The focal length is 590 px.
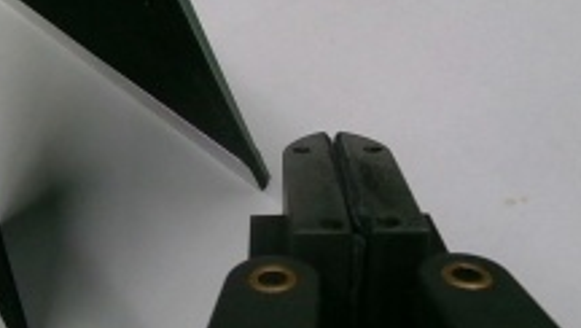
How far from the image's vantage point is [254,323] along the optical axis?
0.211 ft

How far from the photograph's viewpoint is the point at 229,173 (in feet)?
0.675

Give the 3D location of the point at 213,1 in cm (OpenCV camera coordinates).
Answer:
(-3.2, -6.8, 24.1)

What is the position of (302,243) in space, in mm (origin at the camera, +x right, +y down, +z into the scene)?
(2, 11, 80)

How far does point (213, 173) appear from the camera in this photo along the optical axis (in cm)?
20.5

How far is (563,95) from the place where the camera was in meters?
0.231

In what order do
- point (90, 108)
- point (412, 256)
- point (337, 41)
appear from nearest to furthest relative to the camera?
point (412, 256) < point (90, 108) < point (337, 41)

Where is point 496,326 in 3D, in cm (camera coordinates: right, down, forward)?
(2.2, 1.7, 6.3)

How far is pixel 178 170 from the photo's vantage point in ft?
0.672

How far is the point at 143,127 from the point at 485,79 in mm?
134

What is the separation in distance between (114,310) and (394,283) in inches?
4.95

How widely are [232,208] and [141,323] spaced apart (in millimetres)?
47

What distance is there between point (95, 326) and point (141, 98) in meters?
0.083

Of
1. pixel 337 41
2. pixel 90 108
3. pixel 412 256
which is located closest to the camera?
pixel 412 256

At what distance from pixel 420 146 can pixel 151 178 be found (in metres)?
0.098

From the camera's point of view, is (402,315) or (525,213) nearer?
(402,315)

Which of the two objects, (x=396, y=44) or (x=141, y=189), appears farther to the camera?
(x=396, y=44)

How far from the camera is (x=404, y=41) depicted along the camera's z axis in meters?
0.238

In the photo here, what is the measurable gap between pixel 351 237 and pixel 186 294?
0.117 m

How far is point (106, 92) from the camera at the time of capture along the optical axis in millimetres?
217

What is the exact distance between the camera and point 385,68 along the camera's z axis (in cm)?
23.1

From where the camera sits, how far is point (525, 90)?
0.757ft

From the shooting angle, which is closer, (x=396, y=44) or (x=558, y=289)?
(x=558, y=289)
